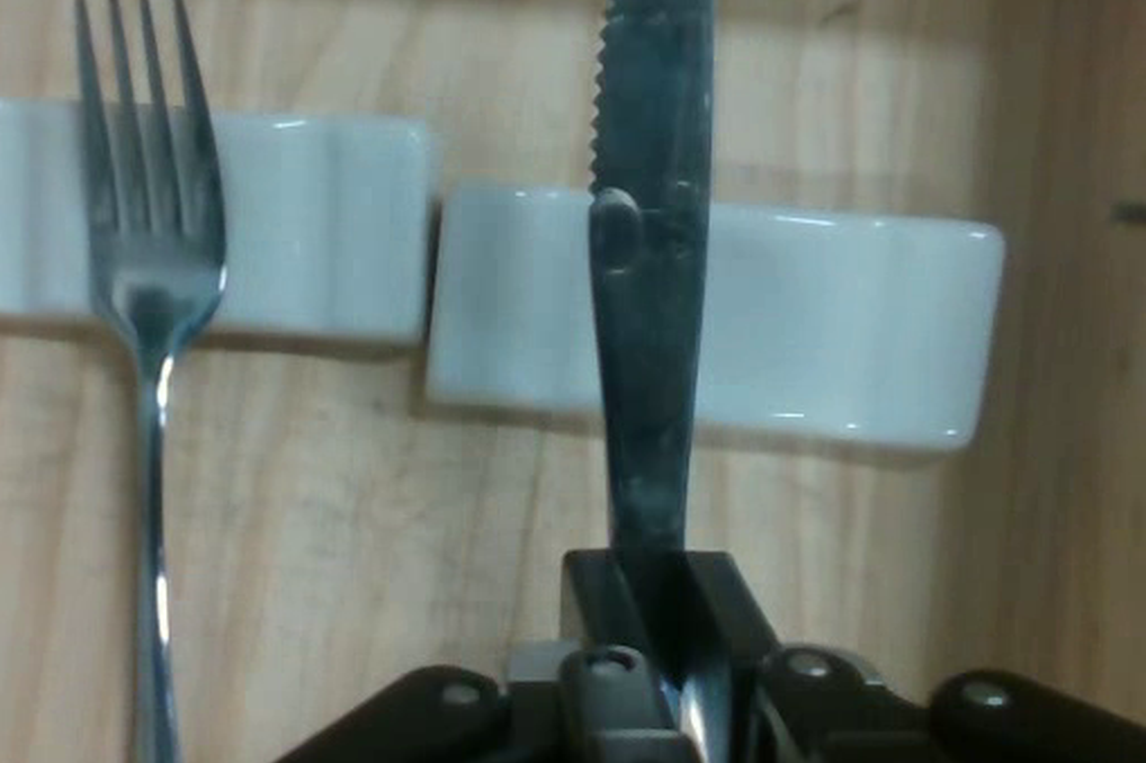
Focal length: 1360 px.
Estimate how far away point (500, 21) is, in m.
0.296
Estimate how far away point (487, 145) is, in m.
0.294
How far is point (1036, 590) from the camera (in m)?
0.275
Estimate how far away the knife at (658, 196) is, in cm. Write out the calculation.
Actual size ≈ 1.4 cm
Edge pixels: (596, 193), (710, 199)
Apparent size = √((710 − 596)² + (199 − 193)²) = 114 px
Distance from the camera = focal length × actual size / apparent size = 1360 × 1.4 / 114 = 16.7 cm
